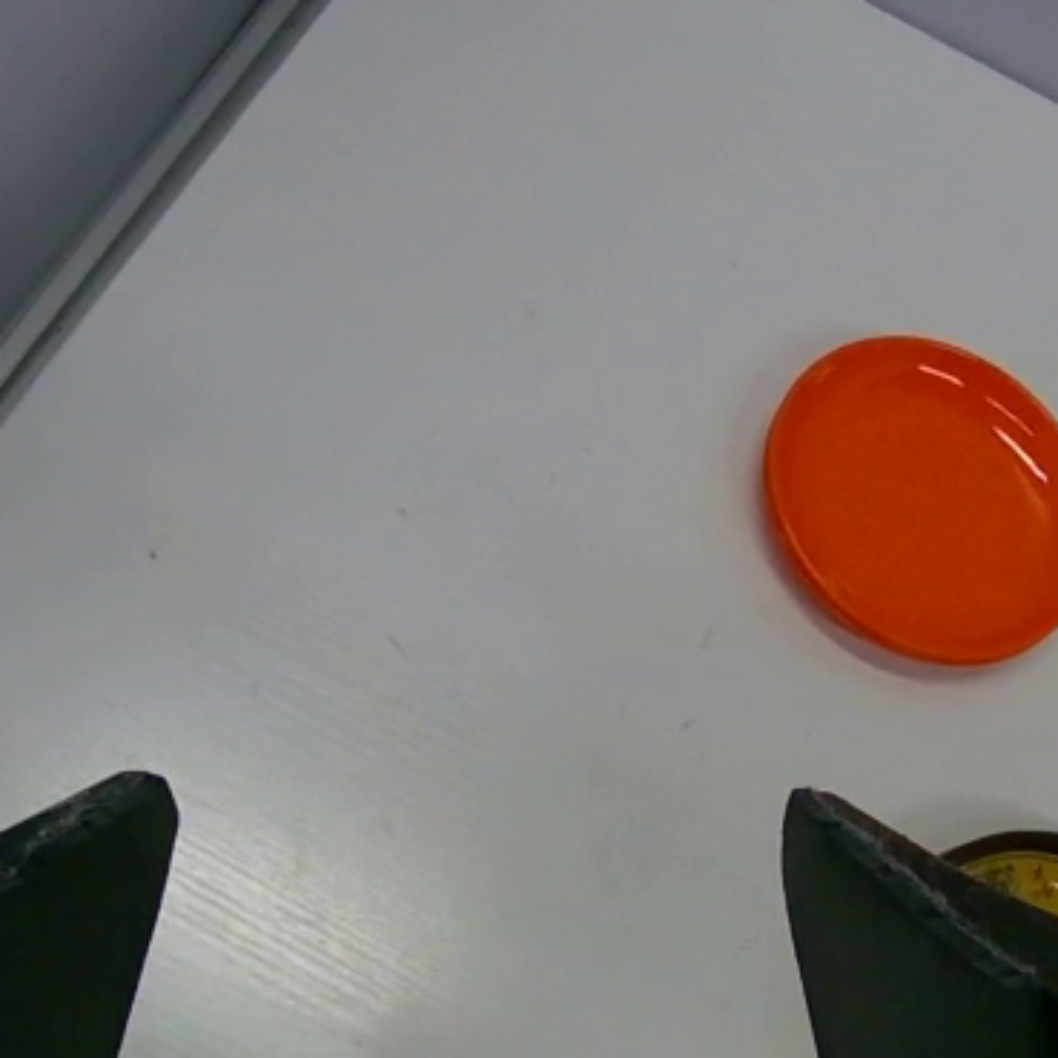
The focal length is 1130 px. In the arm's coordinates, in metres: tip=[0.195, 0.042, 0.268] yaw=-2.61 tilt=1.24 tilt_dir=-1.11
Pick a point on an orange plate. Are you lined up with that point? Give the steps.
Orange plate: at (930, 497)
Going straight down, the gripper lands at: (345, 984)
Offset right in the picture ≈ 0.238 m
Offset up in the picture ≈ 0.211 m
Picture right, in the arm's axes = (cos(yaw), sin(yaw)) = (cos(-2.61), sin(-2.61)) = (-0.862, -0.507)
Picture up, in the arm's axes = (-sin(yaw), cos(yaw)) = (0.507, -0.862)
Move = offset right * picture right + offset up * picture up = 0.238 * (-0.862, -0.507) + 0.211 * (0.507, -0.862) = (-0.098, -0.303) m
New position = tip + move = (0.195, 0.042) + (-0.098, -0.303) = (0.097, -0.261) m
Length of the move = sqrt((-0.098)^2 + (-0.303)^2) = 0.318 m
Lined up (within 0.02 m)? 0.318 >= 0.02, so no
